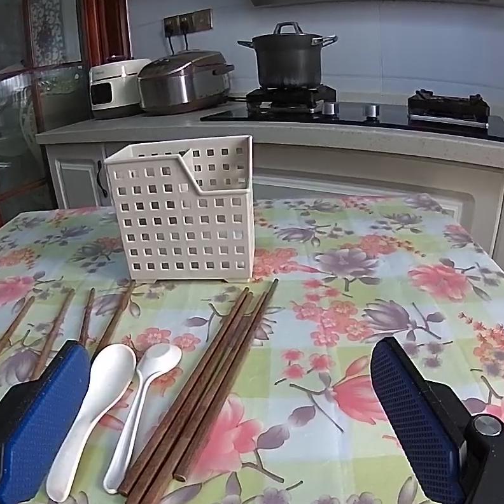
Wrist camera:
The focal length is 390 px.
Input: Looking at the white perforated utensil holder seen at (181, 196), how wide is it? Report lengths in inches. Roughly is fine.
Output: Around 6 in.
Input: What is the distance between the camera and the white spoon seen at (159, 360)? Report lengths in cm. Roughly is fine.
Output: Around 30 cm.
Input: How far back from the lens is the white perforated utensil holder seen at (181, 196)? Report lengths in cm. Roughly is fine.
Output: Around 40 cm.
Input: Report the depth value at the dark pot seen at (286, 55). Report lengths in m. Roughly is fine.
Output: Around 0.99 m.
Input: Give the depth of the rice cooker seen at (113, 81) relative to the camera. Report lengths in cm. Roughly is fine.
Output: Around 136 cm.
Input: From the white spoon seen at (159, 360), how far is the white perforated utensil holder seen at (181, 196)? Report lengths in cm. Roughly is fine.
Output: Around 17 cm.
